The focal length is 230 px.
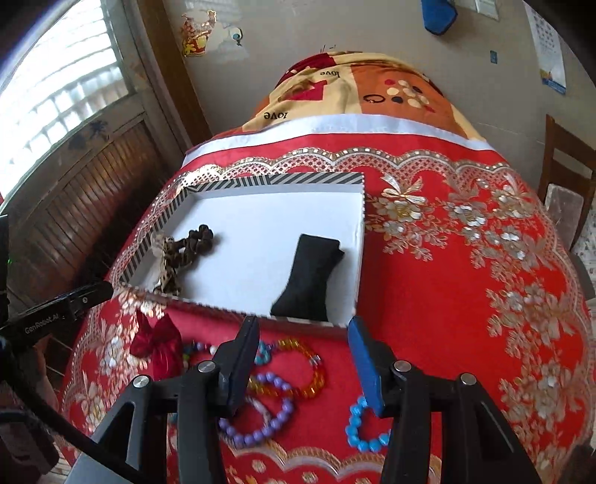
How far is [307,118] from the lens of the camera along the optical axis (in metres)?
0.388

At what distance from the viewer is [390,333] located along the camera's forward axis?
0.645 ft

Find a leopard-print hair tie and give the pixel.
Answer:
(167,268)

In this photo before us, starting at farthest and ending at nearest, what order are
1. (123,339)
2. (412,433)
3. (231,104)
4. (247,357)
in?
1. (231,104)
2. (123,339)
3. (247,357)
4. (412,433)

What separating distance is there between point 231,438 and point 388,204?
33.5 cm

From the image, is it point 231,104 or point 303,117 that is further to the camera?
point 231,104

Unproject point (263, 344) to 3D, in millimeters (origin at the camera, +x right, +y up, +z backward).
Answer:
(-35, -77, -207)

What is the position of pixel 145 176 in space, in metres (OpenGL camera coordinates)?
(-0.468, 0.265, -0.545)

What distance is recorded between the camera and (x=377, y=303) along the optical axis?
21.9 cm

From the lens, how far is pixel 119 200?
18.32 inches

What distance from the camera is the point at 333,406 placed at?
0.166 m

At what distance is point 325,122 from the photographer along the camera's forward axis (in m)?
0.373

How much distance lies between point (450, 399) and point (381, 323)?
0.486ft

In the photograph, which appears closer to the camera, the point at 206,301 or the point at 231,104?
the point at 206,301

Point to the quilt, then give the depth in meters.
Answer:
(335, 85), 0.413 meters

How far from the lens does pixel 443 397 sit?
6.0 centimetres

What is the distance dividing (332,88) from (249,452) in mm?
635

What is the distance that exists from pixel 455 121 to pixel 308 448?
63.3cm

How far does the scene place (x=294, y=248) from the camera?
28.1 centimetres
